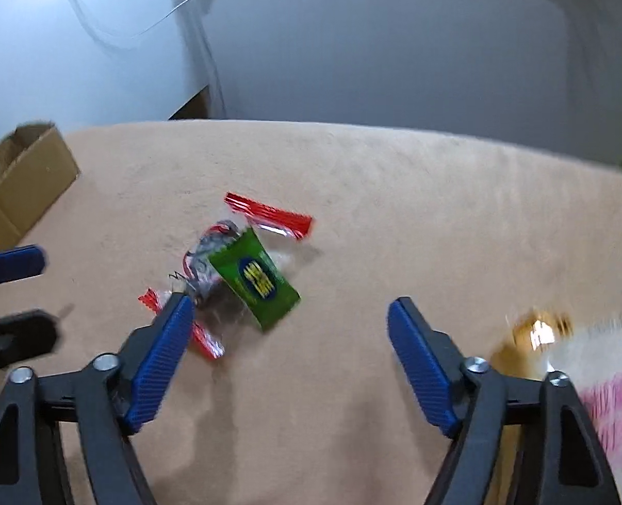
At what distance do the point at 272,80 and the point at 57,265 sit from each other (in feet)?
2.065

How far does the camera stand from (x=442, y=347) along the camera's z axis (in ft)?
0.276

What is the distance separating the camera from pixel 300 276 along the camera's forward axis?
17.1 centimetres

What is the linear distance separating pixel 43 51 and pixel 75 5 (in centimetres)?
10.4

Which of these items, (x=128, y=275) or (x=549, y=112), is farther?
(x=549, y=112)

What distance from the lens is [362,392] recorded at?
13.0 centimetres

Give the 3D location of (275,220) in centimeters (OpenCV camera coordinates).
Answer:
(-2.0, -1.8, 17.3)

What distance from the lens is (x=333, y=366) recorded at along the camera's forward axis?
0.456 ft

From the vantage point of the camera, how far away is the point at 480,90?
529 mm

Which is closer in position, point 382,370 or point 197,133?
point 382,370

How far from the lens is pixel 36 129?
245 millimetres

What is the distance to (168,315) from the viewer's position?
10.0cm

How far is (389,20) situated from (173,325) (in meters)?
0.635

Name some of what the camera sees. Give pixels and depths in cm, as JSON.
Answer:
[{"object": "yellow-and-blue label", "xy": [258, 279], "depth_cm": 14.6}]

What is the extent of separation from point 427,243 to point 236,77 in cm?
68.9

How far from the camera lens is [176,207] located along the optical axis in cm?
21.6

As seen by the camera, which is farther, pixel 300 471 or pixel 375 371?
pixel 375 371

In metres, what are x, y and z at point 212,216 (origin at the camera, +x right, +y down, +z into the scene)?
(-0.066, -0.023, 0.205)
